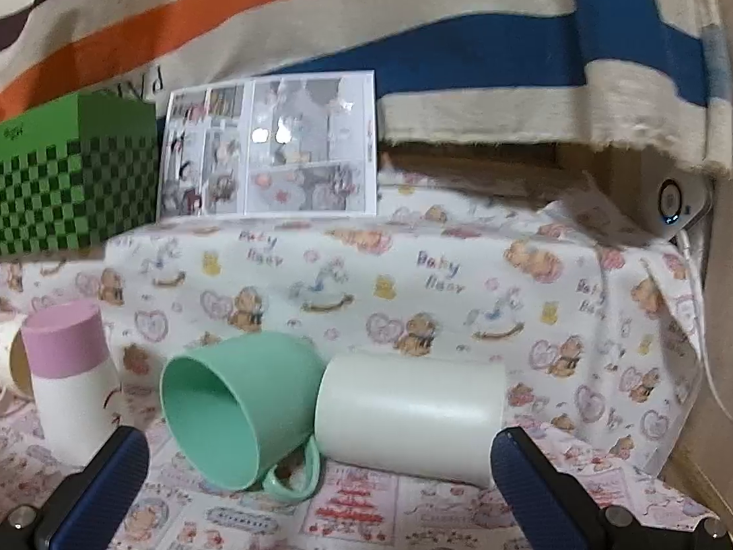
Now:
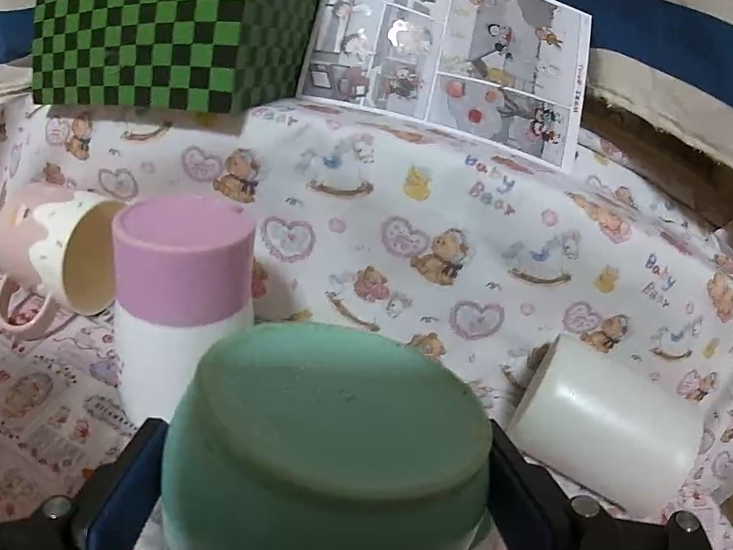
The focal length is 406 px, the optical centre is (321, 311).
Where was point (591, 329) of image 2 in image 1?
[399, 335]
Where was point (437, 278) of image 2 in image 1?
[249, 328]
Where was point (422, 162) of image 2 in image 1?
[210, 246]
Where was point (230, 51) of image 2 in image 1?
[81, 205]
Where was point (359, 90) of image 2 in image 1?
[196, 204]
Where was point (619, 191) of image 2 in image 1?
[430, 211]
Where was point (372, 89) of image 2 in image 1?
[204, 201]
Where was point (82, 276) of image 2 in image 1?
[25, 371]
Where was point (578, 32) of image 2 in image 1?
[362, 92]
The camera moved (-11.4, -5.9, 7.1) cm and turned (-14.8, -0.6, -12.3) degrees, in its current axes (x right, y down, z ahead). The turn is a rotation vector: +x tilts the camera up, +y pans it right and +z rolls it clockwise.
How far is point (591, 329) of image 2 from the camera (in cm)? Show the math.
In image 1: (399, 335)
Lens distortion: too large to triangulate
Depth ≈ 22.5 cm
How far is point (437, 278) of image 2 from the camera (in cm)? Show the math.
In image 1: (249, 328)
Lens distortion: small
Without the rotation = (249, 328) rotated by (14.8, 0.6, 12.3) degrees = (261, 207)
Disparity in x = 261 − 437 = -176 px
Pixels from centre = 261 − 321 = -60 px
Depth = (focal length × move right − pixels from centre × move ahead) / disparity = (406 × (-11.4) − (-60) × 7.1) / (-176) = (-4628.4 − (-426)) / (-176) = -4202.4 / (-176) = 23.9 cm
